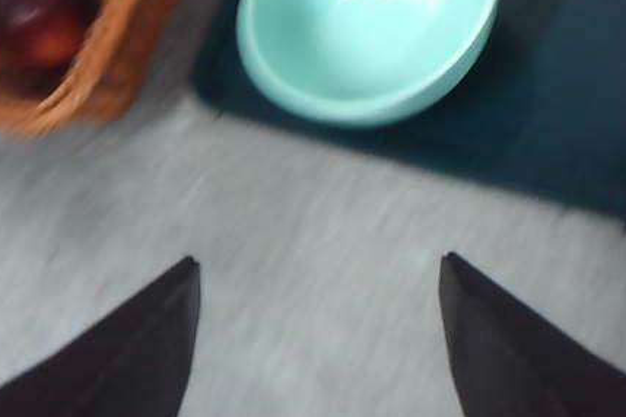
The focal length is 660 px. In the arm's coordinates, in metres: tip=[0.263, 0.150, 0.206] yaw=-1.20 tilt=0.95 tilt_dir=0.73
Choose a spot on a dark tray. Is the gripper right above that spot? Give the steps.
Dark tray: pixel (591, 102)
Going straight down, the gripper lands at: (512, 386)
Offset right in the picture ≈ 0.052 m
Offset up in the picture ≈ 0.116 m
Picture right, in the arm's axes = (cos(yaw), sin(yaw)) = (cos(-1.20), sin(-1.20)) = (0.362, -0.932)
Picture up, in the arm's axes = (-sin(yaw), cos(yaw)) = (0.932, 0.362)
Move = offset right * picture right + offset up * picture up = 0.052 * (0.362, -0.932) + 0.116 * (0.932, 0.362) = (0.127, -0.006) m
New position = tip + move = (0.263, 0.150) + (0.127, -0.006) = (0.390, 0.144) m
Distance to move = sqrt(0.127^2 + (-0.006)^2) = 0.127 m
Lined up (within 0.02 m)? 0.127 >= 0.02, so no
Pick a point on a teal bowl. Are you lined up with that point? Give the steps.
Teal bowl: pixel (368, 0)
Going straight down, the gripper lands at: (512, 386)
Offset right in the picture ≈ -0.045 m
Offset up in the picture ≈ 0.191 m
Picture right, in the arm's axes = (cos(yaw), sin(yaw)) = (cos(-1.20), sin(-1.20)) = (0.362, -0.932)
Picture up, in the arm's axes = (-sin(yaw), cos(yaw)) = (0.932, 0.362)
Move = offset right * picture right + offset up * picture up = -0.045 * (0.362, -0.932) + 0.191 * (0.932, 0.362) = (0.162, 0.111) m
New position = tip + move = (0.263, 0.150) + (0.162, 0.111) = (0.425, 0.261) m
Distance to move = sqrt(0.162^2 + 0.111^2) = 0.196 m
Lined up (within 0.02 m)? 0.196 >= 0.02, so no
